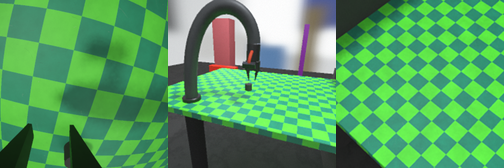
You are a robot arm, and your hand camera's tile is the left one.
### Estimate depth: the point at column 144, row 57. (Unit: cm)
About 20.0cm.

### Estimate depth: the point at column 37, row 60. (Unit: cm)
About 17.2cm.

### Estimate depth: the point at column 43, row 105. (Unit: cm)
About 19.6cm.

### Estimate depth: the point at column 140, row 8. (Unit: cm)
About 17.1cm.

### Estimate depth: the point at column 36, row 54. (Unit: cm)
About 16.9cm.

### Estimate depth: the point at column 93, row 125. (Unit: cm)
About 22.5cm.

